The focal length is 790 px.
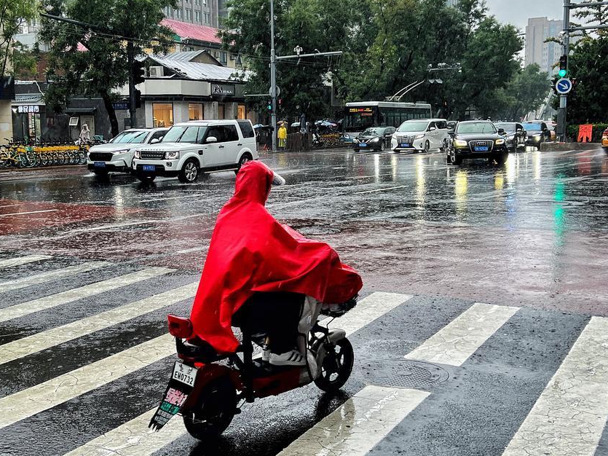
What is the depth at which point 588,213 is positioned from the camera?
1511 centimetres

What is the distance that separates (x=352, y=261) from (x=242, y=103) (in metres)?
52.9

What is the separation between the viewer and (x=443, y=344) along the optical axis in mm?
6464

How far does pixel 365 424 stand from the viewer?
475 cm

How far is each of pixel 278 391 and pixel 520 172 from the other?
2372 cm

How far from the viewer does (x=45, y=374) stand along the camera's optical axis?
559 centimetres

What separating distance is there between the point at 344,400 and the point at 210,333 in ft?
4.29

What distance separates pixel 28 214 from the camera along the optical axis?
15.7 meters

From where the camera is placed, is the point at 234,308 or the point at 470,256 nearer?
the point at 234,308

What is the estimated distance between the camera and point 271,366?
4.70 meters

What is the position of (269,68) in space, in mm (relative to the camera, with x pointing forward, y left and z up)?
(53171, 2386, 10828)

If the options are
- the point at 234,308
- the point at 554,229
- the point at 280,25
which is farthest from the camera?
the point at 280,25

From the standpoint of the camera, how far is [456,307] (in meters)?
7.71

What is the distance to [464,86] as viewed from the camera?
73.0 metres

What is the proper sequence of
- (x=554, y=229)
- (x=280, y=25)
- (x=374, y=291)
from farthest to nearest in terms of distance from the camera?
(x=280, y=25)
(x=554, y=229)
(x=374, y=291)

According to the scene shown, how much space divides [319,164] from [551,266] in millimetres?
25389

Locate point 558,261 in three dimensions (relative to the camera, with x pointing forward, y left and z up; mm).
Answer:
(10189, -3200, -416)

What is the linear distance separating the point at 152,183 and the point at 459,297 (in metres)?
17.2

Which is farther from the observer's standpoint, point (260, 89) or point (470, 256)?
point (260, 89)

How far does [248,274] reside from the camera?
433 cm

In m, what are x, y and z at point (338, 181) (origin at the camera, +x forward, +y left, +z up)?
(24.14, -1.03, 1.42)

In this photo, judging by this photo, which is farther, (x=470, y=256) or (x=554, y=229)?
(x=554, y=229)

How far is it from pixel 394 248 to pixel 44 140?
3669 centimetres
